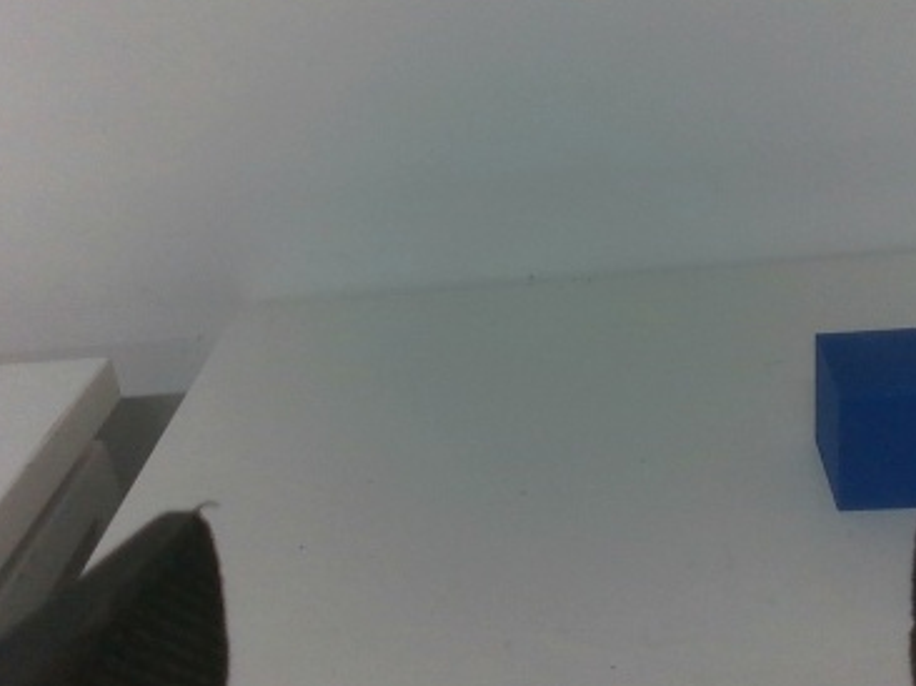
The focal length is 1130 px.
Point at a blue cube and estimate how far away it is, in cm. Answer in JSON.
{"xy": [894, 379], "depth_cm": 40.4}
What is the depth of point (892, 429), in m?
0.40
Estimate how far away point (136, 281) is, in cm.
65.3
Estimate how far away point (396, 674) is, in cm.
37.0
